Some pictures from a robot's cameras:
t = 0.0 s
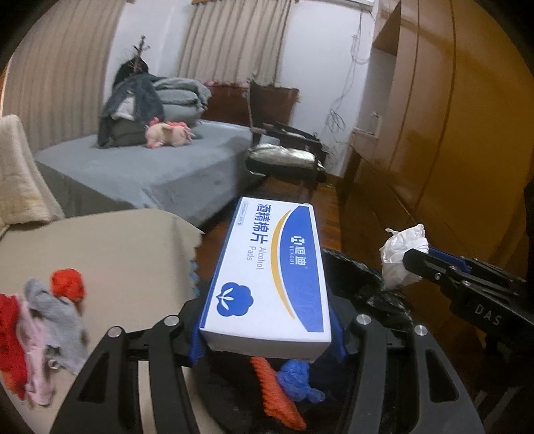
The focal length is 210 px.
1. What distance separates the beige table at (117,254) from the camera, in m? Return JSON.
{"estimate_m": 0.279}
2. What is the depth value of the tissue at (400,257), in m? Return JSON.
{"estimate_m": 0.149}
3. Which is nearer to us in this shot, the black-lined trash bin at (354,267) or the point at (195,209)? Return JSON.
{"estimate": "black-lined trash bin at (354,267)"}
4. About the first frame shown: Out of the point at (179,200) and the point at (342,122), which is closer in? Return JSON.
{"estimate": "point at (179,200)"}
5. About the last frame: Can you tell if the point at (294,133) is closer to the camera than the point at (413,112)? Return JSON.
{"estimate": false}
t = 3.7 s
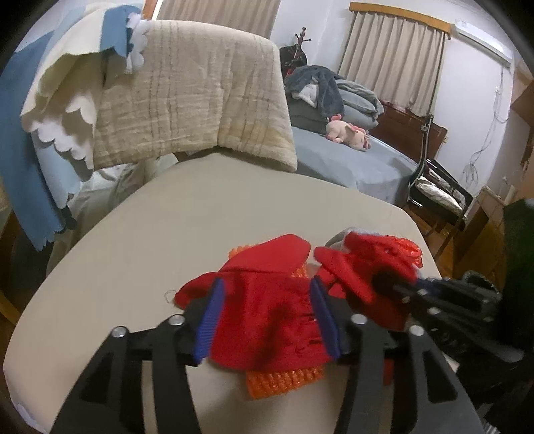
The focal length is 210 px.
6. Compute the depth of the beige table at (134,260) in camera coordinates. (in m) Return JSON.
{"estimate_m": 0.187}
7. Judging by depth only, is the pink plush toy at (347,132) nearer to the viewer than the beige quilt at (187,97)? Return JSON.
{"estimate": false}
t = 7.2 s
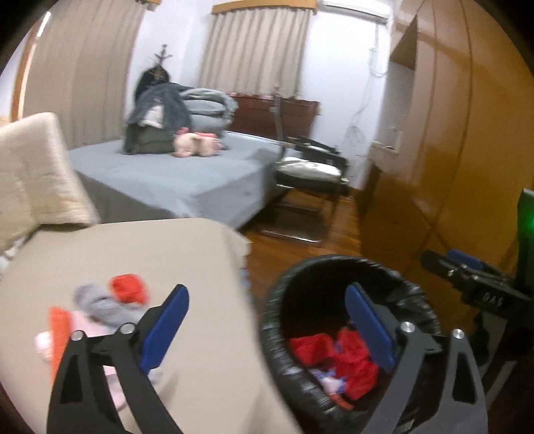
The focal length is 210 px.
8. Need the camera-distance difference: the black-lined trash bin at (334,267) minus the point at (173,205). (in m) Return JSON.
{"estimate_m": -0.244}
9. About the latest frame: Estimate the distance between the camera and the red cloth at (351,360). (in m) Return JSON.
{"estimate_m": 0.314}
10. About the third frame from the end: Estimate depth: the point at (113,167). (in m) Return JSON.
{"estimate_m": 0.682}
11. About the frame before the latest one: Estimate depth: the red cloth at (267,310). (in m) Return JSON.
{"estimate_m": 0.134}
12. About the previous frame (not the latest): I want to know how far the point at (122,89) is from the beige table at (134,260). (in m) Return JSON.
{"estimate_m": 0.266}
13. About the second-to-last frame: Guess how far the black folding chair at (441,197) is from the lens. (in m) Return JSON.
{"estimate_m": 0.910}
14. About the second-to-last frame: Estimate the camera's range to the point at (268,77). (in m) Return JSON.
{"estimate_m": 0.335}
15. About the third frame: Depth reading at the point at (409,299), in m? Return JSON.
{"estimate_m": 0.318}
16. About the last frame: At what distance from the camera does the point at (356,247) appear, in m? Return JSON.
{"estimate_m": 1.442}
